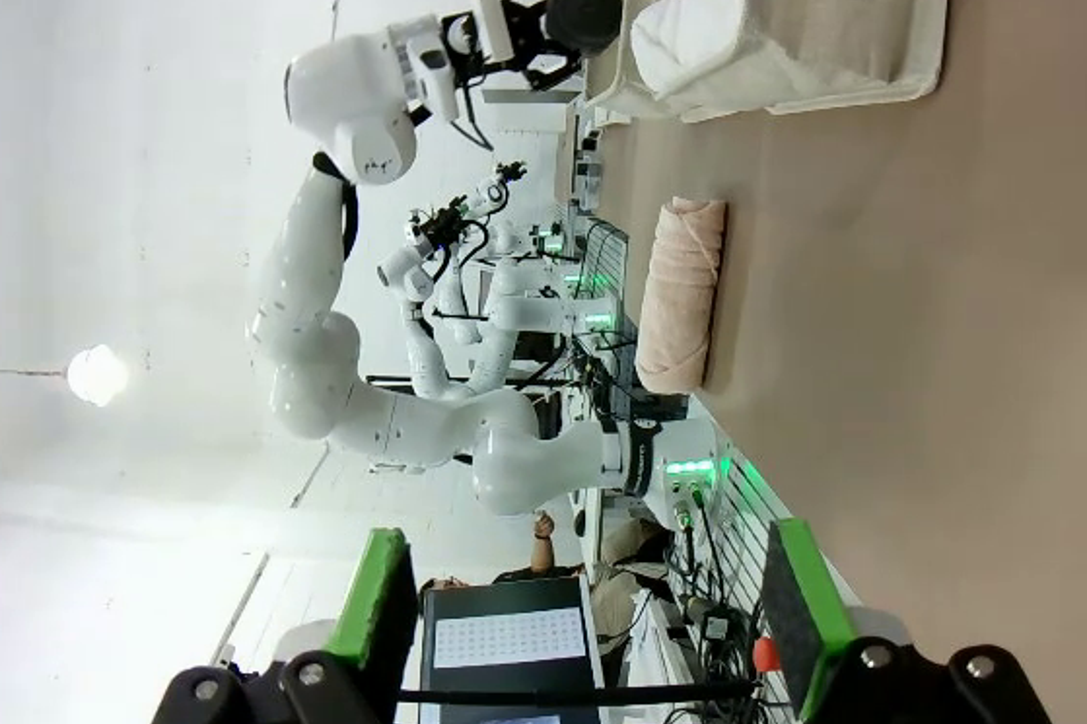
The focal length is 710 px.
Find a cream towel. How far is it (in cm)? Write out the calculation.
Location: (673, 341)
Opposite edges: (665, 391), (692, 200)
Apparent span = sqrt((692 - 665)**2 + (391 - 200)**2) = 193 px
True span ~ 20.8 cm
Depth = focal length * true span / apparent span = 710 * 20.8 / 193 = 76.5 cm
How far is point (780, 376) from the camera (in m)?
0.585
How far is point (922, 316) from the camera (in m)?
0.382
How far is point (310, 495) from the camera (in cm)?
446.4
